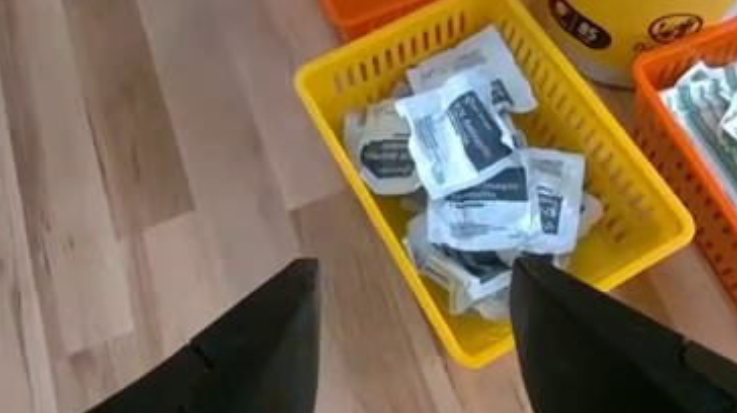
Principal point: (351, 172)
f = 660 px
<question>With the camera at the origin and axes x forward, y right, z up, what are the coordinates of the white sachet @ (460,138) in m?</question>
<answer>(0.299, 0.045, 0.013)</answer>
